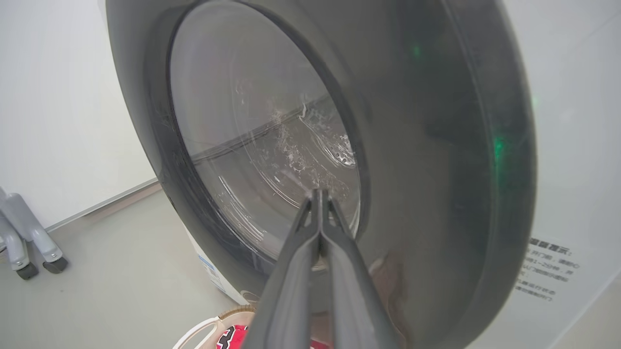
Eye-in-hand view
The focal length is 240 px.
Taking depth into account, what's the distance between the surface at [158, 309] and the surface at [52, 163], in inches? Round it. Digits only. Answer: 25
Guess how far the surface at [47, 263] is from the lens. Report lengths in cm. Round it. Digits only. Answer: 67
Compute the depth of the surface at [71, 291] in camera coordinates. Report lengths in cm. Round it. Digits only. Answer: 64
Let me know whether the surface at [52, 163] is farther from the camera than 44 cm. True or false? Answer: True
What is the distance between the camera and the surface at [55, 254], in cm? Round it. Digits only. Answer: 69
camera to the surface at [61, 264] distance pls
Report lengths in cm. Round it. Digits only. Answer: 69
